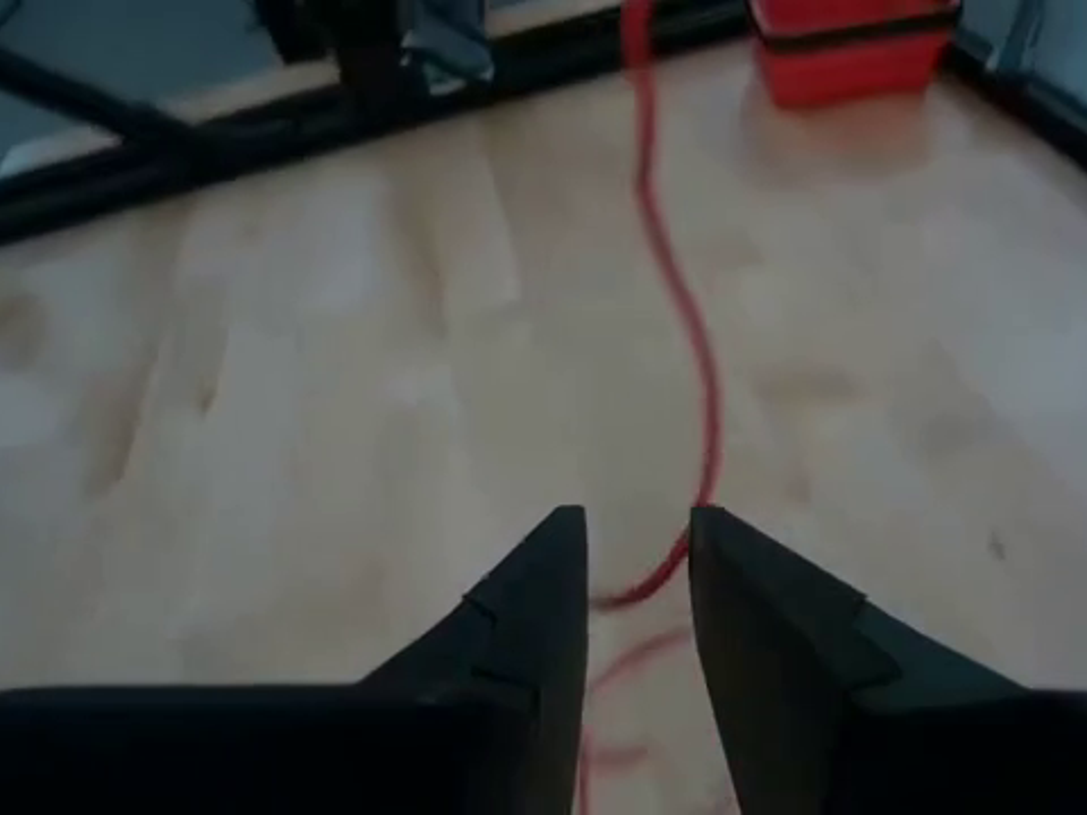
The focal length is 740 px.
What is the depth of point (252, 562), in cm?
31.0
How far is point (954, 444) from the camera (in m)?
0.288
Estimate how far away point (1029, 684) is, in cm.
22.7
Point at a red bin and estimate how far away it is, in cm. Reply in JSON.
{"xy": [841, 48], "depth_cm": 43.0}
